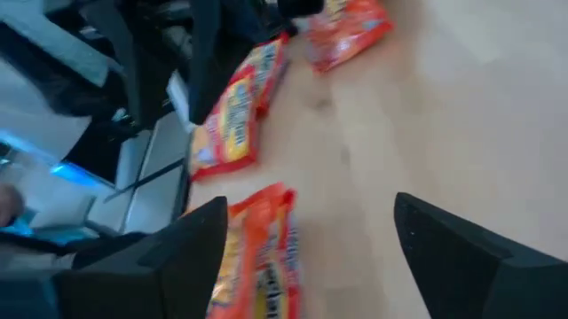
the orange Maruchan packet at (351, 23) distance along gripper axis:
28.8 cm
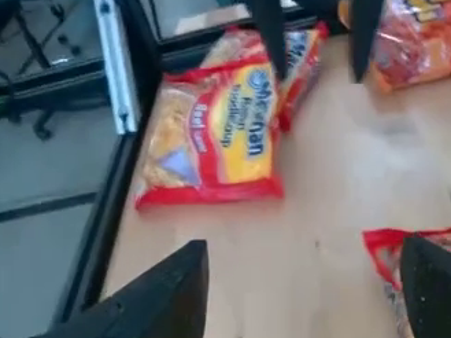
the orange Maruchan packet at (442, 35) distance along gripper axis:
29.3 cm
